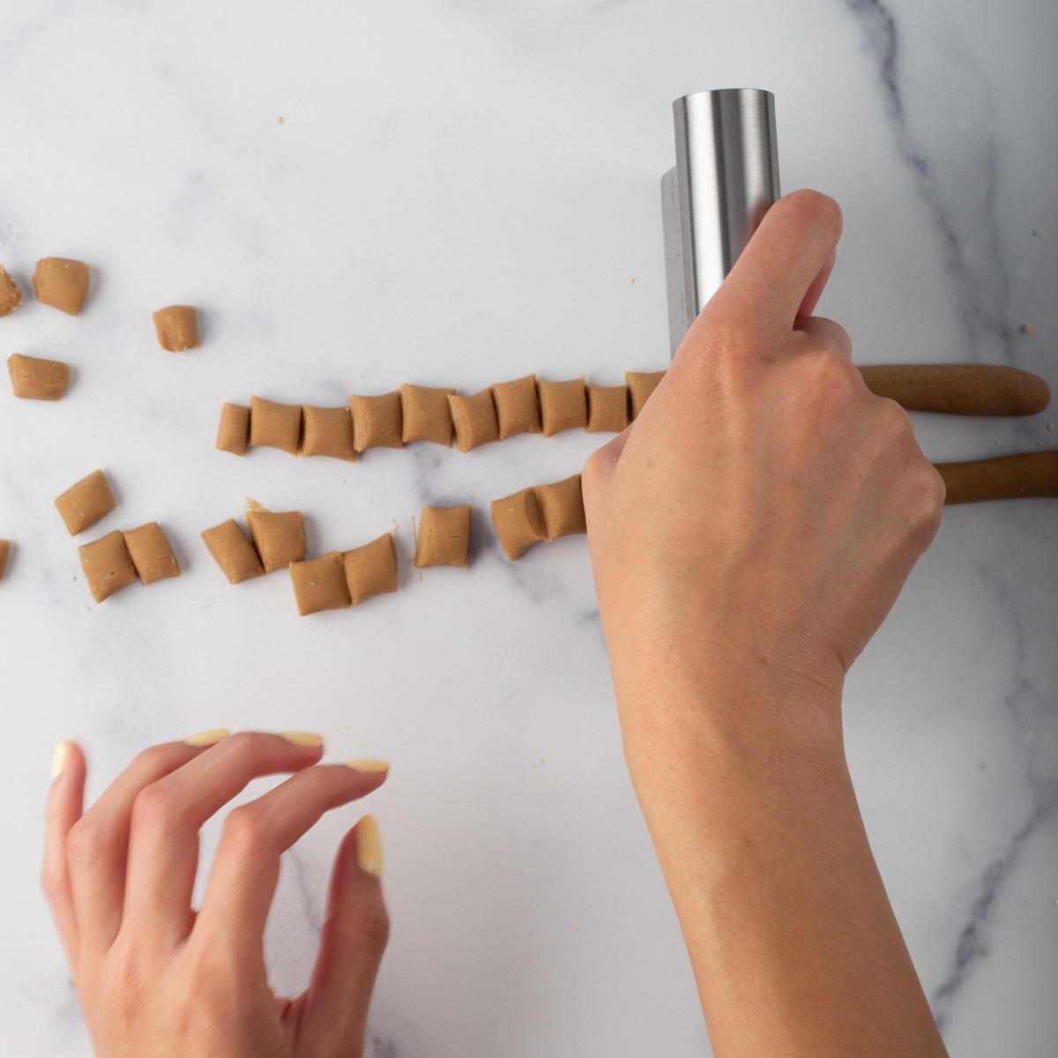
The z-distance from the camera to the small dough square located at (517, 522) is 12.7 inches.
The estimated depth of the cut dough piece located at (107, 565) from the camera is 12.7 inches.
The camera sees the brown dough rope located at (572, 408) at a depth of 12.8 inches.
